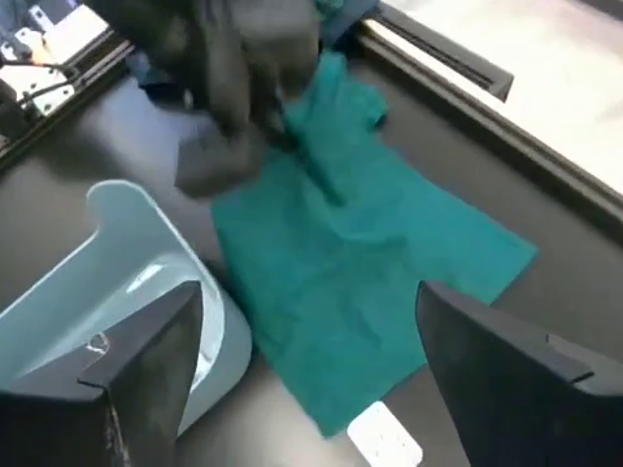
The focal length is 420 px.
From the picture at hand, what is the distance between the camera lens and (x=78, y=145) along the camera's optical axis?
1.679 feet

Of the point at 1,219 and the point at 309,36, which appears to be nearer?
the point at 309,36

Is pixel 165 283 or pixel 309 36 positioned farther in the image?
pixel 165 283

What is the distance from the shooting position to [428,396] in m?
0.340

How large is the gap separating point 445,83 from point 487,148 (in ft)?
0.254

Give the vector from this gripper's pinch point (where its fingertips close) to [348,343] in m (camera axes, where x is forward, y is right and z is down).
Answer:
(0.255, 0.028, 0.075)

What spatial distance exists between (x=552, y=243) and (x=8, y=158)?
62.4 centimetres

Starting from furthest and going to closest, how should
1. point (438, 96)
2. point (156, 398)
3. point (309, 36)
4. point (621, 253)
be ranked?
1. point (438, 96)
2. point (621, 253)
3. point (309, 36)
4. point (156, 398)

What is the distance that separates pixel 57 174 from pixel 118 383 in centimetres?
53.5

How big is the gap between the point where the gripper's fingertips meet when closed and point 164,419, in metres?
0.047

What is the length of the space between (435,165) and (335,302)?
0.532ft

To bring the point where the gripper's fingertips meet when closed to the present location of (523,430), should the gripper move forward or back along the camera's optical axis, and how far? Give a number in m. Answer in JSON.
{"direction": "back", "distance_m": 0.038}

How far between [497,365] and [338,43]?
1.535 feet

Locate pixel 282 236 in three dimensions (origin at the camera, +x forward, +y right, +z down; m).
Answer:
(0.414, -0.029, 0.003)

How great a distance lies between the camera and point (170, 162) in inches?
18.64

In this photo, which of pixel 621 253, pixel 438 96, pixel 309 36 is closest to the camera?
pixel 309 36

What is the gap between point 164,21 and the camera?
247 millimetres

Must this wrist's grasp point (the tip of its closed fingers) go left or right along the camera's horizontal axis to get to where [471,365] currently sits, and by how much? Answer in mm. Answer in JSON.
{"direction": "right", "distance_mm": 29}

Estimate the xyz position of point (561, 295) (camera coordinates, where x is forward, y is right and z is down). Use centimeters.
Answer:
(35.1, 19.8, 4.9)

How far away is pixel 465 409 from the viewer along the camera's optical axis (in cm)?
8.8

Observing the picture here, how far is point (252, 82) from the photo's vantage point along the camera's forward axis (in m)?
0.294

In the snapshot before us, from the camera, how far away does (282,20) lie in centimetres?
26.4

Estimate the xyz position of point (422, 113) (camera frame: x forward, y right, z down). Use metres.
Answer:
(0.437, 0.111, -0.121)

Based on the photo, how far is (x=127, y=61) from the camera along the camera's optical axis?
540mm

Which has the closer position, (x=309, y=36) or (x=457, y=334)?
(x=457, y=334)

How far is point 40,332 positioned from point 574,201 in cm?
49.4

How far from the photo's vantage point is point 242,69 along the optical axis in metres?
0.278
